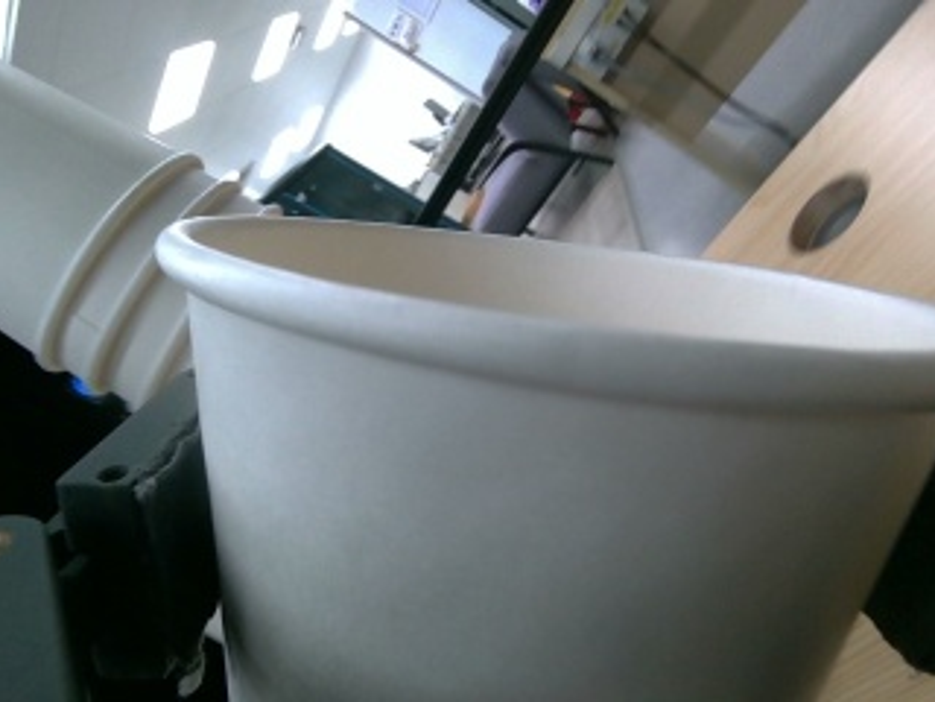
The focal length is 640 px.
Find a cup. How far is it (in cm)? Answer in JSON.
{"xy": [550, 484], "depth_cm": 4.6}
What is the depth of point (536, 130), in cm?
326.5
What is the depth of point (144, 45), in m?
3.201
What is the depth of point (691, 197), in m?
2.174
